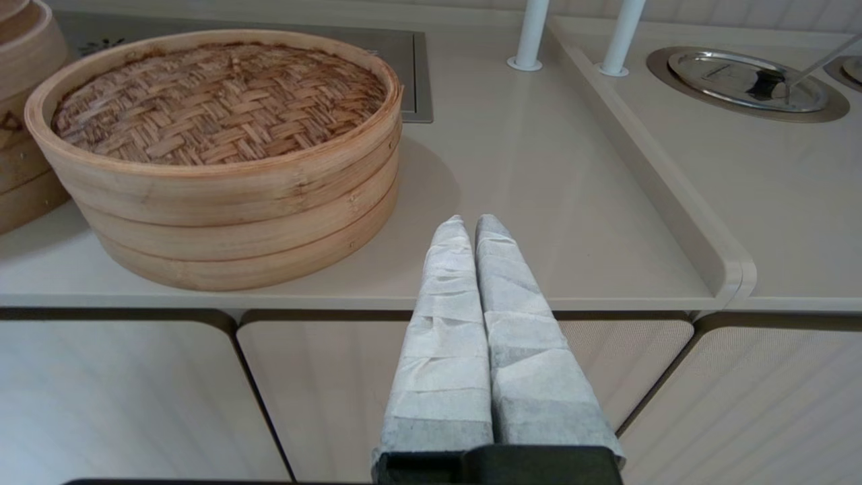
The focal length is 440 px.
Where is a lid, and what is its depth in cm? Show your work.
Location: (215, 101)
Edges: (53, 115), (385, 91)
Span in pixels = sqrt((385 - 53)^2 + (115 - 91)^2) = 333 px
Actual span ≈ 24.5 cm
Depth = focal length * actual span / span in pixels = 440 * 24.5 / 333 = 32.4 cm
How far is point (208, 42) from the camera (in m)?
0.411
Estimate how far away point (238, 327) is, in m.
0.331
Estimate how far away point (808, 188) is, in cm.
47.9
